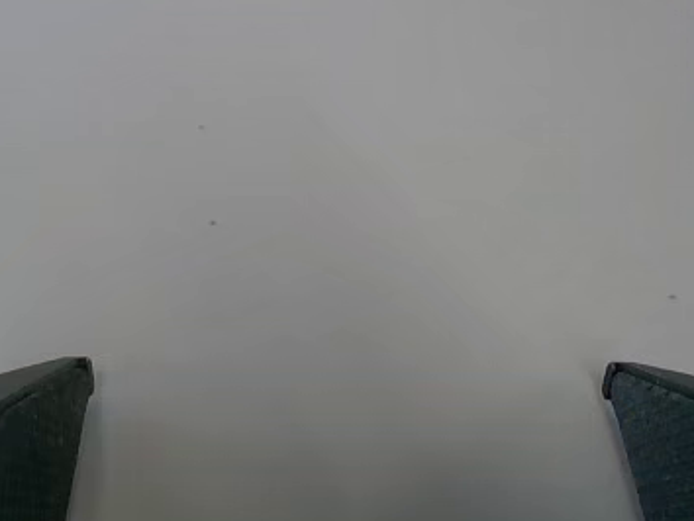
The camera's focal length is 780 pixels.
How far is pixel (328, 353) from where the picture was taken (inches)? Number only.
4.4

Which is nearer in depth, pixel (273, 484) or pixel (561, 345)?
pixel (273, 484)

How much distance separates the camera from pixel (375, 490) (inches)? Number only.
3.8

